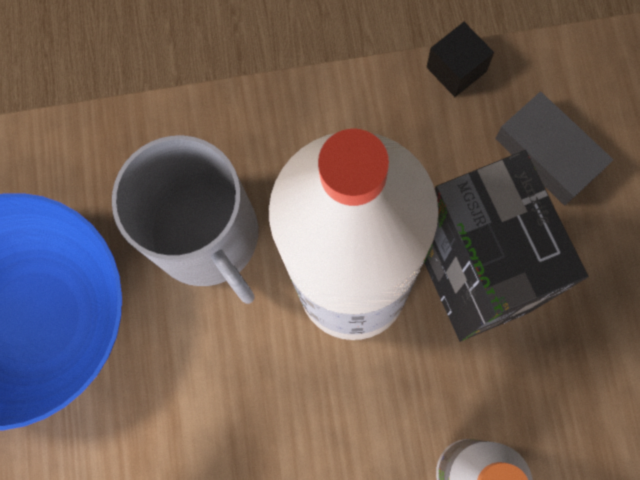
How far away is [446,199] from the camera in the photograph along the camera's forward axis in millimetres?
478

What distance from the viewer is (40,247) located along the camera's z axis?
2.089ft

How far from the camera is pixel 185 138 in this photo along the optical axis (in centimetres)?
55.2

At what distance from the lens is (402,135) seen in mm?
659

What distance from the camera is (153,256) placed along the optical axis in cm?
53.3

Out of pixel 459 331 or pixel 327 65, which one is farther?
pixel 327 65

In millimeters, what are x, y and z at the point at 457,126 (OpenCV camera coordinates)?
(116, -96, 659)

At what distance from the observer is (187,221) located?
2.119 feet

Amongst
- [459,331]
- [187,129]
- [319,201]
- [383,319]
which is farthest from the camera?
[187,129]

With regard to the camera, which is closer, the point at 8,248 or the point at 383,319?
the point at 383,319

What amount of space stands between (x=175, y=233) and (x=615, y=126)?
0.378 meters

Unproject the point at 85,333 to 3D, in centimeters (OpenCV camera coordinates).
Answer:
(-18.9, 7.5, 62.6)

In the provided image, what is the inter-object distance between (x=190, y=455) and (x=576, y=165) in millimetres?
380

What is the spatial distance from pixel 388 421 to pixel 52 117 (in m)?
0.385

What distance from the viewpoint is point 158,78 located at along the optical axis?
1511 mm

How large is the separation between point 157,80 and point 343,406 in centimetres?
105.6

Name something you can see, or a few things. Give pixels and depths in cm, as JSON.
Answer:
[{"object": "mug", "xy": [187, 212], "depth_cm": 64.8}, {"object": "bottle", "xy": [353, 229], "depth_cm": 35.9}]

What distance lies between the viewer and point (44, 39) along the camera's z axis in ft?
5.054
